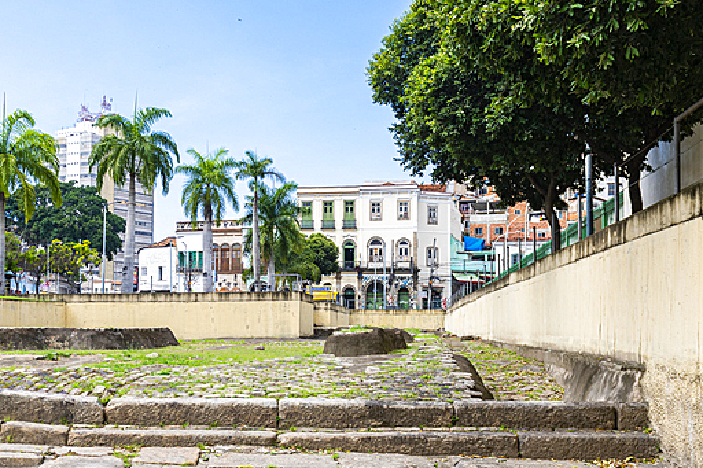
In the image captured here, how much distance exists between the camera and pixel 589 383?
793 cm

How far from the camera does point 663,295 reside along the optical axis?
6.55m

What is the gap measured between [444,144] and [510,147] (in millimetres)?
1228

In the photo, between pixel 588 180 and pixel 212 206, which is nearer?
pixel 588 180

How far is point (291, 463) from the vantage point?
17.1 ft

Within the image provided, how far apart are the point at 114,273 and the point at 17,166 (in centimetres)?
4627

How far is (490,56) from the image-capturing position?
880 centimetres

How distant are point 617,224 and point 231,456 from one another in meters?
4.98

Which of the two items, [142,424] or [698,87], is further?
[698,87]

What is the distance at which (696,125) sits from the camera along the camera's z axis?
10563 millimetres

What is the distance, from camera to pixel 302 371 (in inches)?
387

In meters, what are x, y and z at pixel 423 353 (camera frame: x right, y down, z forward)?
(1.22, 2.12, 13.99)

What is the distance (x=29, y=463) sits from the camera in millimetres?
4858

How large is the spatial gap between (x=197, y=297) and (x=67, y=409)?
19436 millimetres

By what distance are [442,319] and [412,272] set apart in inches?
941

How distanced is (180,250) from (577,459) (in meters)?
67.3

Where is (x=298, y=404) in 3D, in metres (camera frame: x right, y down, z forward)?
(-0.45, 1.43, 6.45)

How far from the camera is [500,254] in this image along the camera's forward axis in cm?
2345

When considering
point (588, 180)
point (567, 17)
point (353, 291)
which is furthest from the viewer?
point (353, 291)

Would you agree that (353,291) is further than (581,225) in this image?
Yes

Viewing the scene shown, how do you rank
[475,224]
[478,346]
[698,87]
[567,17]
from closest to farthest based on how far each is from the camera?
[567,17], [698,87], [478,346], [475,224]

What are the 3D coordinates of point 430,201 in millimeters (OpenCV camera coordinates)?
(6229, -2589, 66970)

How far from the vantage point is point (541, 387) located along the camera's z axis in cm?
943
